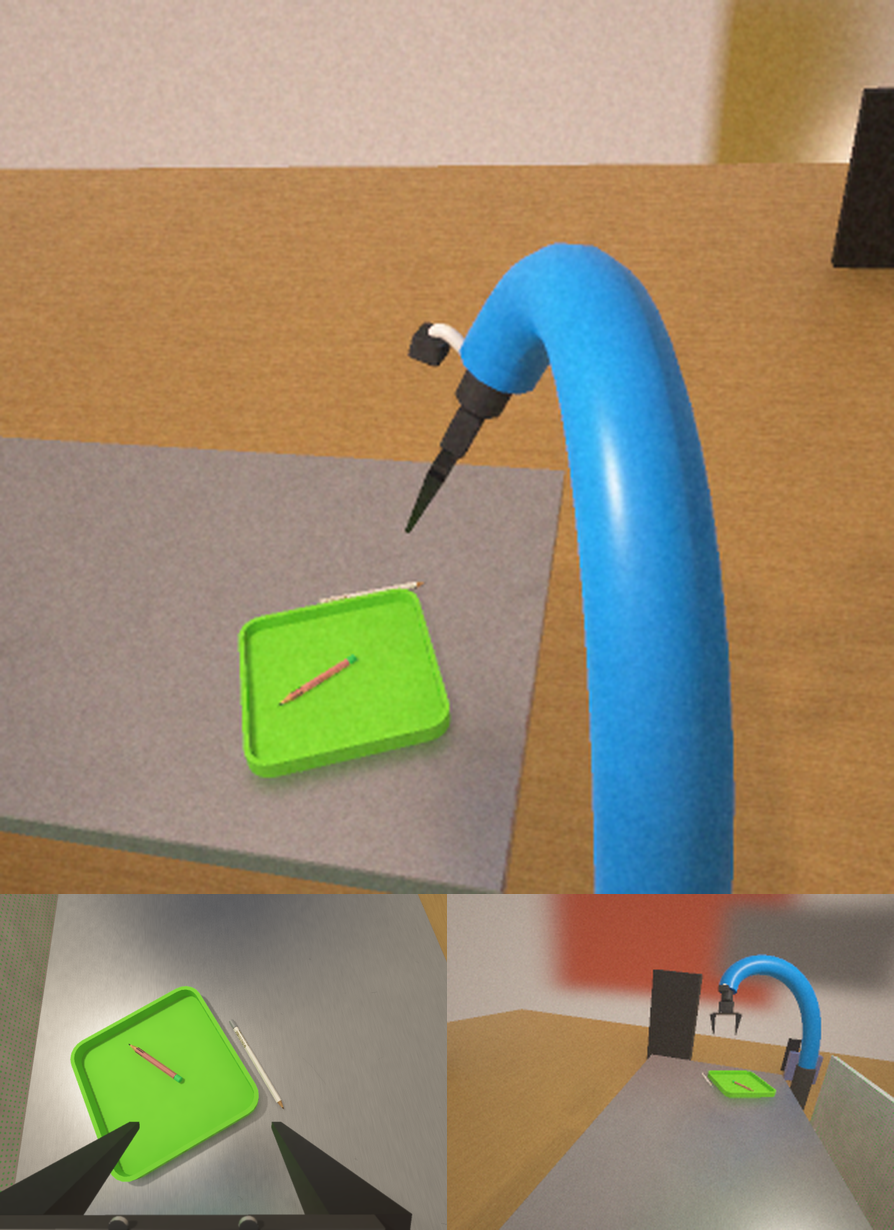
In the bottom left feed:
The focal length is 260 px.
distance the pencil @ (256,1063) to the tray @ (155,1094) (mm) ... 141
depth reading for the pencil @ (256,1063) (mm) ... 336
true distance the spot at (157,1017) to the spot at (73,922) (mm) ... 269
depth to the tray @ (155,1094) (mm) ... 345
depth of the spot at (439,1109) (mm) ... 300
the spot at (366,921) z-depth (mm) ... 388
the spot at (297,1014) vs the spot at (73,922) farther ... spot at (73,922)
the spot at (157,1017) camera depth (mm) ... 379
